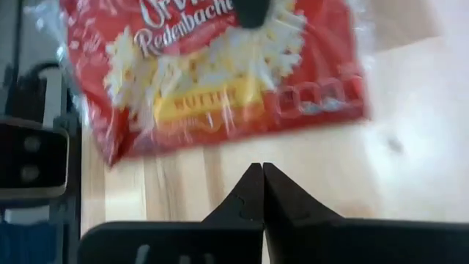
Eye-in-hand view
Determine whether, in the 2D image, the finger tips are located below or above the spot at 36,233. The finger tips appear above the spot at 36,233 in the 2D image.
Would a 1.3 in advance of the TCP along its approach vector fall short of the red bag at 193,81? yes
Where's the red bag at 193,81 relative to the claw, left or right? Left, judging by the image.
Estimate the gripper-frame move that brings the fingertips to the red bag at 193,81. Shift 1.5 in left, 1.3 in up and 2.2 in forward.
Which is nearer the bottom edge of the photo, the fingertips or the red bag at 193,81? The fingertips are closer to the bottom edge than the red bag at 193,81.
